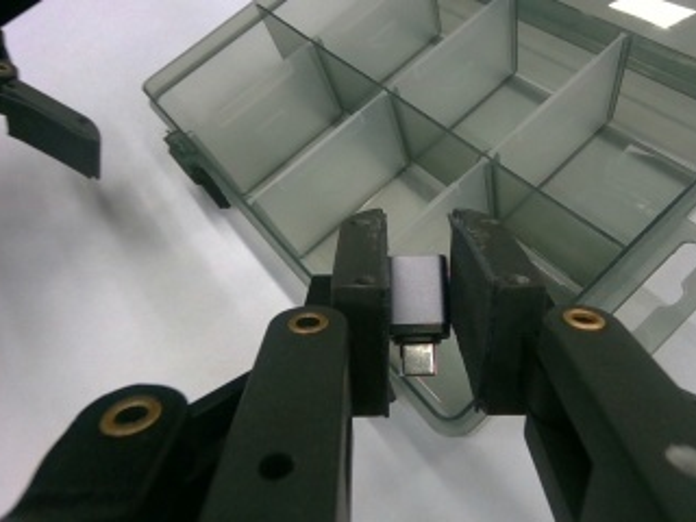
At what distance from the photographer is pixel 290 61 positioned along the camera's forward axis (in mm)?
192

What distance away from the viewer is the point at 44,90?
1.042 feet

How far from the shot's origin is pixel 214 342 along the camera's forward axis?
0.190m

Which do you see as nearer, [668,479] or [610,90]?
[668,479]

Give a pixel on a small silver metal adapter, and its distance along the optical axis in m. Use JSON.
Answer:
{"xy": [420, 296], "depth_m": 0.093}

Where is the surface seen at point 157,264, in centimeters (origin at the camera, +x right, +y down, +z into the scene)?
(-8.5, 0.1, 21.9)

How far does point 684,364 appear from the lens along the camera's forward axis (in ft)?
0.443

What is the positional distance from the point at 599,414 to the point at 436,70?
0.152m

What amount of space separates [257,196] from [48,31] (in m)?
0.311

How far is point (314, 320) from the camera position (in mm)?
73

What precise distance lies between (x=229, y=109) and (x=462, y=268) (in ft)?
0.444

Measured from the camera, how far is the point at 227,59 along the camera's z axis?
0.735 feet

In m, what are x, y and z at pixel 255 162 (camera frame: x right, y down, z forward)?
(-0.040, -0.044, 0.212)

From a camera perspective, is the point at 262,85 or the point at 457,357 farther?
the point at 262,85

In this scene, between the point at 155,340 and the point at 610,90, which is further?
the point at 155,340

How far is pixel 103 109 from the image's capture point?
289 millimetres

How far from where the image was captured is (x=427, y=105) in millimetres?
184

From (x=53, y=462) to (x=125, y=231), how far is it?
0.201 metres

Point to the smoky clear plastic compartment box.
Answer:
(446, 131)
